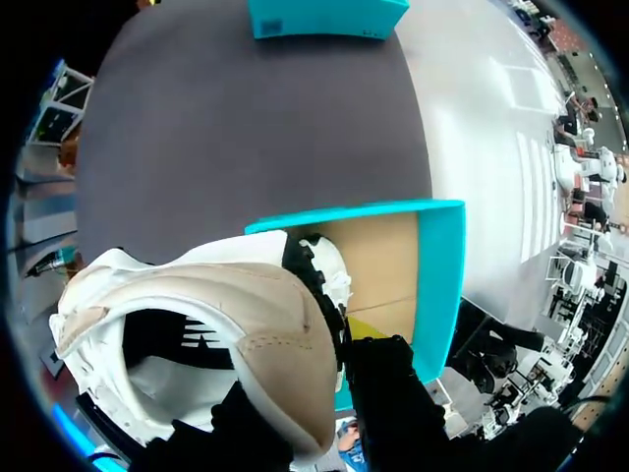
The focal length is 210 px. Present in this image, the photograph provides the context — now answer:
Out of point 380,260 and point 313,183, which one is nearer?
point 313,183

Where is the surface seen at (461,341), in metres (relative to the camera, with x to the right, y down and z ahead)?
(0.726, 0.550, 0.871)

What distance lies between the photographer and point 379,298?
1.356ft

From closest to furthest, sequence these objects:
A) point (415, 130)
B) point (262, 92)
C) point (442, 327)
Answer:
1. point (262, 92)
2. point (442, 327)
3. point (415, 130)

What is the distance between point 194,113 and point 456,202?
48.8cm

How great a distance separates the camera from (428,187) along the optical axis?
0.389m

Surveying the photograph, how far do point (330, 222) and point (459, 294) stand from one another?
0.258 meters

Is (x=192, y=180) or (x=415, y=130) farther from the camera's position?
(x=415, y=130)

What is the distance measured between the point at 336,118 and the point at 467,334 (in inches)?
45.97

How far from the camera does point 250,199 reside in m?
0.340

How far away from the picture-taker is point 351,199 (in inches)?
14.49

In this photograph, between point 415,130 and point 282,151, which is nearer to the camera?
point 282,151

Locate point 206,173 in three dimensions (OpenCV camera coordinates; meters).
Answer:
(-0.223, -0.124, 0.315)

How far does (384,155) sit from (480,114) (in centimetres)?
58.0

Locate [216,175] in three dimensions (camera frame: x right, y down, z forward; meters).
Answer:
(-0.202, -0.119, 0.320)

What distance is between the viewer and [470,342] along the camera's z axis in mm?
830

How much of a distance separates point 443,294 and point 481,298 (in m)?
0.774

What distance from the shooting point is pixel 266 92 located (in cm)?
30.2

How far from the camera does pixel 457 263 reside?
0.284 meters

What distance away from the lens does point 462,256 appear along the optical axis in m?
0.272

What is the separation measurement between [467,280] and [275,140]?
109.5 centimetres

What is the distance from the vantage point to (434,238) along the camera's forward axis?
1.122ft

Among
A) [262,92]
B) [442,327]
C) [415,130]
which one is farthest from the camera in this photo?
[415,130]
